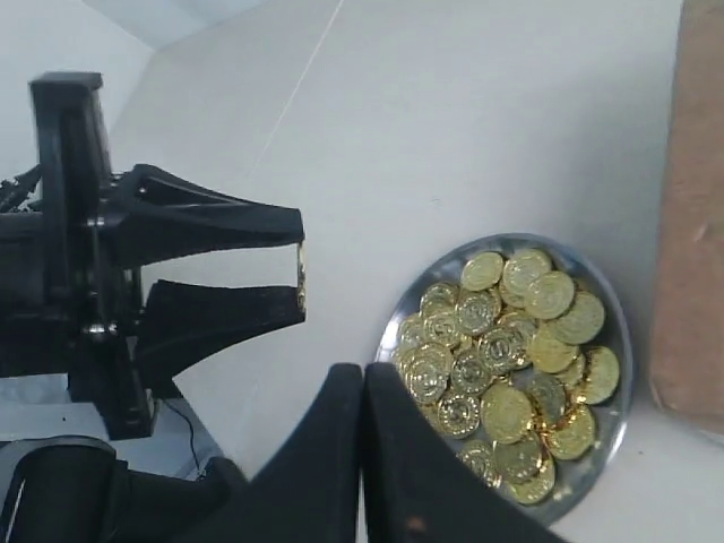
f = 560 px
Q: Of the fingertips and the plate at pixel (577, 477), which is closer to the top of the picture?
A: The fingertips
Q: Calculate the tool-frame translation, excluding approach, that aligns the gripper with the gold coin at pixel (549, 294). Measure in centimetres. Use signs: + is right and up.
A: (+12.5, -8.2)
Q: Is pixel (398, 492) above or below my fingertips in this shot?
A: Below
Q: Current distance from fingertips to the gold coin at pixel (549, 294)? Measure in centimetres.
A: 27.1
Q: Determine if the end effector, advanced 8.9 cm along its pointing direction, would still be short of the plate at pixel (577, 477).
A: Yes
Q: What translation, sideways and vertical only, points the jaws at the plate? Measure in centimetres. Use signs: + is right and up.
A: (+12.2, -15.4)
